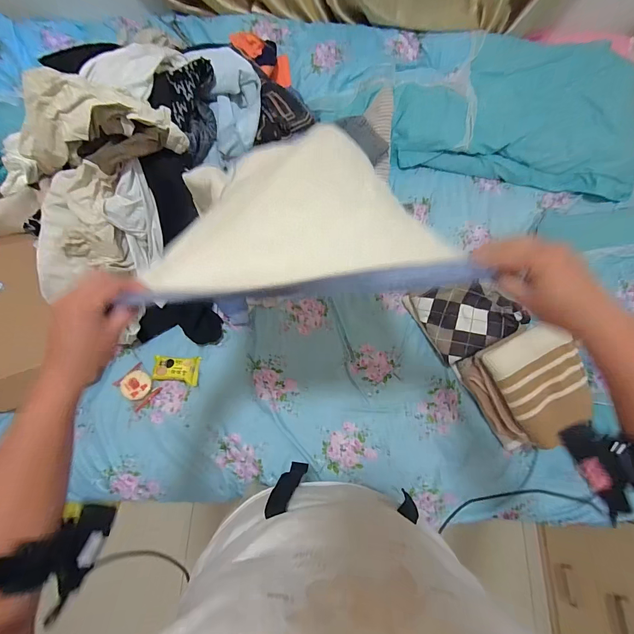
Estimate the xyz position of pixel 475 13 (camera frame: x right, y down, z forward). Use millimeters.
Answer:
(481, -920, 1009)

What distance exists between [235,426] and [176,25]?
119.9 cm

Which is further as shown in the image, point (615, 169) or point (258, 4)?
point (258, 4)

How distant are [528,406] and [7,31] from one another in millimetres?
1745

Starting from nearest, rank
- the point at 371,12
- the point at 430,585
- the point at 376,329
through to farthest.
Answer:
the point at 430,585 → the point at 376,329 → the point at 371,12

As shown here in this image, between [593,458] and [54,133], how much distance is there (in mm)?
964

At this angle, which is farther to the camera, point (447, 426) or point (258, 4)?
point (258, 4)

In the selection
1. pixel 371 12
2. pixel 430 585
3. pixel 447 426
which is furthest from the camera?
pixel 371 12

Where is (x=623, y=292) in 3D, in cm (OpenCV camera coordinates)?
(76.9, -6.1, 83.6)

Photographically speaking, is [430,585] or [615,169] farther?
[615,169]

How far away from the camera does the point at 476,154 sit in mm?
1025

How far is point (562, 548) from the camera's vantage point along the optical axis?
959 millimetres

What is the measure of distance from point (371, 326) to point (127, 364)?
662 mm

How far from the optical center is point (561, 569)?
0.954 meters

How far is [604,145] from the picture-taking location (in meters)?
0.926

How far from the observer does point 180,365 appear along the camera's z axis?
0.847m

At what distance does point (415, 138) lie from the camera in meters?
1.026

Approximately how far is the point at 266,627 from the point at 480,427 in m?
0.764

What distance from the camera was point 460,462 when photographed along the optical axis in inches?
31.90

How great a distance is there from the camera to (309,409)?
2.790 feet

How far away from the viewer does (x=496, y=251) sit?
0.991 feet

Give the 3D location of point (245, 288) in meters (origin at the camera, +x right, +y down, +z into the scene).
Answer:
(-0.065, -0.026, 0.302)

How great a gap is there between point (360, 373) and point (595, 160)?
0.906 metres
